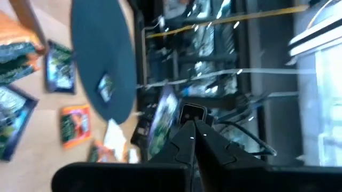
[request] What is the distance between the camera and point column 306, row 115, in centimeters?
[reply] Looks like 279.5 centimeters.
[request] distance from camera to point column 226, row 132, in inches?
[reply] 18.5 inches, roughly.
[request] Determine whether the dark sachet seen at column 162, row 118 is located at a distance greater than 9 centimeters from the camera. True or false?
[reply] True.
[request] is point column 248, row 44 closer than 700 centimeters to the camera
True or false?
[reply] True.
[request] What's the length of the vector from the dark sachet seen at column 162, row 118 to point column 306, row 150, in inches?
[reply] Roughly 134.6 inches in a straight line.
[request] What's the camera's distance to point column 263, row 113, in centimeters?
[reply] Depth: 282.3 centimeters.
